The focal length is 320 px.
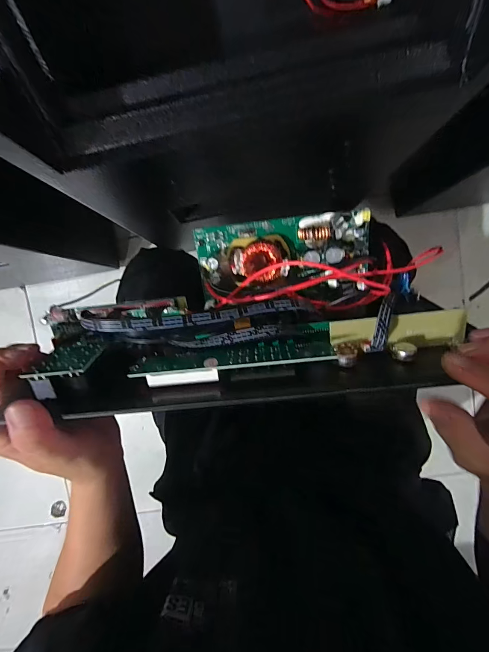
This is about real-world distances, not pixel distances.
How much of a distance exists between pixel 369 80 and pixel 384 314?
1.084 ft

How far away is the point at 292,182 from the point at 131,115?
29.6cm

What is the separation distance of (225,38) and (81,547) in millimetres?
572

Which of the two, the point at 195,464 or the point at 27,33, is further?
the point at 195,464

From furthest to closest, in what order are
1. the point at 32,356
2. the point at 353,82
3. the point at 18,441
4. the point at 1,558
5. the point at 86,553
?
the point at 1,558 → the point at 353,82 → the point at 86,553 → the point at 32,356 → the point at 18,441

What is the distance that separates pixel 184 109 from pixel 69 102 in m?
0.110

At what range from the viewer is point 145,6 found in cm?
31.0

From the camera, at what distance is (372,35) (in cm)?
35.1

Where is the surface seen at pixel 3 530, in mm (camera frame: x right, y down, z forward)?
(-837, 710, 1093)

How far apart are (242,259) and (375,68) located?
30.1cm

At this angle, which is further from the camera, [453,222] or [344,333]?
[453,222]

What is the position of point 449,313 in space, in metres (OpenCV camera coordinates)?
(0.153, -0.009, 0.236)

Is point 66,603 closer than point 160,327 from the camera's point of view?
No

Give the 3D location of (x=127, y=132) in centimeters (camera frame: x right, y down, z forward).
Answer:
(-11.4, -18.9, 30.7)

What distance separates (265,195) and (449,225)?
57.9cm

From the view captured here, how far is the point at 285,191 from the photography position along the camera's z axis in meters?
0.536

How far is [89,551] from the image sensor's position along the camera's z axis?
311mm

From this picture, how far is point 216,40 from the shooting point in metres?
0.361

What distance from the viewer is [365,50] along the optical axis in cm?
36.3

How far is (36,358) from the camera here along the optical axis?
0.247 metres

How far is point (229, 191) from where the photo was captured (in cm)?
54.7

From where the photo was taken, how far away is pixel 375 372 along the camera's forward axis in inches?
9.43

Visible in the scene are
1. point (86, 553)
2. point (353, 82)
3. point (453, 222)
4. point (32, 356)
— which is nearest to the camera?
point (32, 356)
